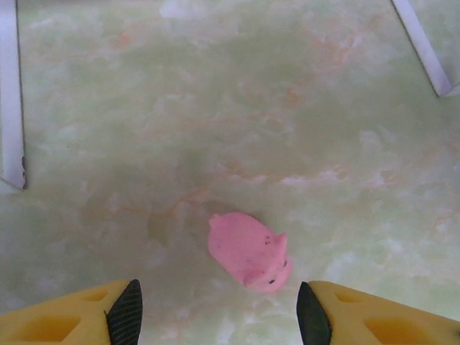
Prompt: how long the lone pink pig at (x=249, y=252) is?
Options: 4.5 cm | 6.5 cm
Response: 4.5 cm

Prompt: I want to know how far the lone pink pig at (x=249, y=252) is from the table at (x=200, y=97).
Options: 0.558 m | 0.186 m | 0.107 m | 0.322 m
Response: 0.107 m

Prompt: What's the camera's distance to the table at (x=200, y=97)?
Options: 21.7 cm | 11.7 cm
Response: 21.7 cm

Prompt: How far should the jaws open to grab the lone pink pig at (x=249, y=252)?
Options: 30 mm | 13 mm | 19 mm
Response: 30 mm

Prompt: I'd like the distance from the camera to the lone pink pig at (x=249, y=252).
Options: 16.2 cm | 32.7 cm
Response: 16.2 cm

